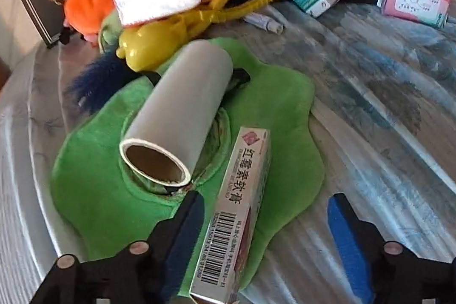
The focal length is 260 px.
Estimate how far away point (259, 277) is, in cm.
12.9
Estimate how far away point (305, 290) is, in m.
0.122
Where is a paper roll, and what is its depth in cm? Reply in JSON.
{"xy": [179, 115], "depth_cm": 14.5}
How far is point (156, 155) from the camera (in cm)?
15.0
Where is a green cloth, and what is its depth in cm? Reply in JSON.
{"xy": [107, 194], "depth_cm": 15.6}
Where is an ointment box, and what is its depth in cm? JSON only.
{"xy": [236, 217], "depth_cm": 11.8}
